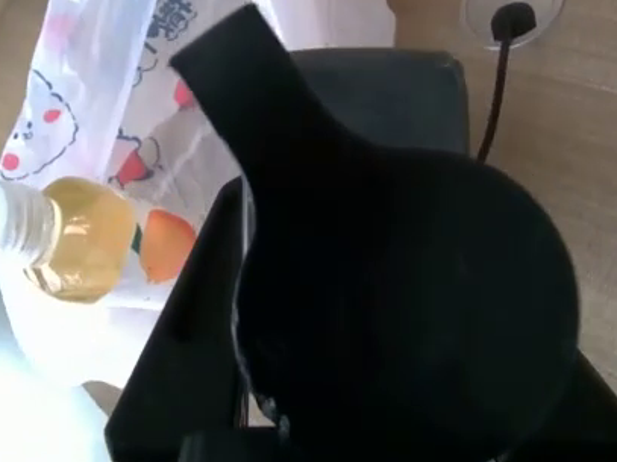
### Now determine: the spot at (516, 5) or the spot at (0, 111), which is farther from the camera?
(A) the spot at (0, 111) (B) the spot at (516, 5)
(A) the spot at (0, 111)

### dist the spot at (575, 78) to the spot at (543, 62)?
(A) 1.9 cm (B) 3.0 cm
(A) 1.9 cm

### depth check: the spot at (20, 150) vs the spot at (575, 78), which is farther
(A) the spot at (20, 150) (B) the spot at (575, 78)
(A) the spot at (20, 150)

